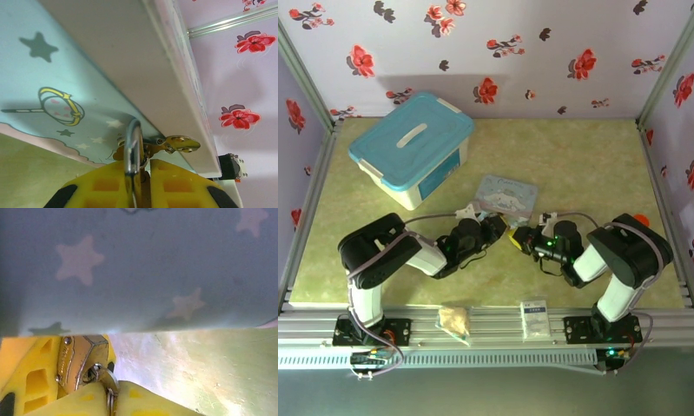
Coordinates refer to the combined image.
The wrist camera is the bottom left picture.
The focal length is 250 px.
How far do the arm's fingertips sit from the key @ (109, 398)?
1.5 centimeters
